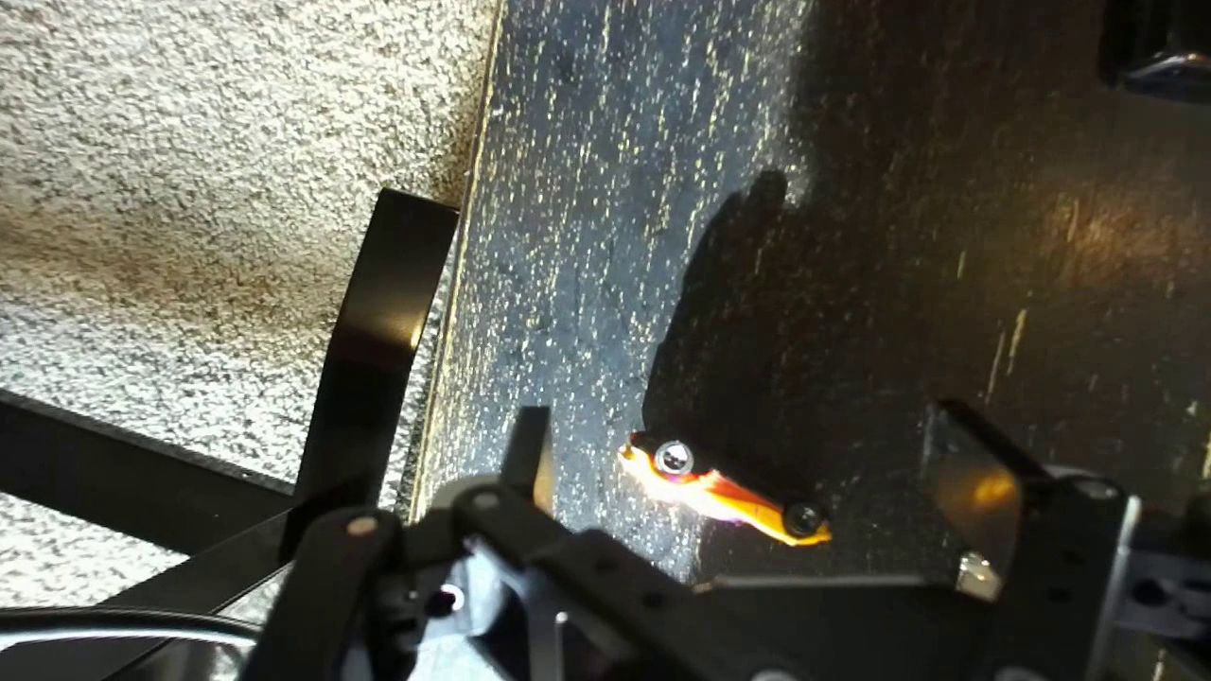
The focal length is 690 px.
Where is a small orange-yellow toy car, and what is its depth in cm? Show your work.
Pixel: (678, 483)
Edges: (619, 453), (827, 525)
Apparent size = √((827 - 619)² + (525 - 453)²) = 220 px
Real size ≈ 7.9 cm
Depth = focal length × real size / apparent size = 690 × 7.9 / 220 = 24.8 cm
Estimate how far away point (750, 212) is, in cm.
24.4
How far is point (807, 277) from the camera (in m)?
0.243
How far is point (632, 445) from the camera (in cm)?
23.3
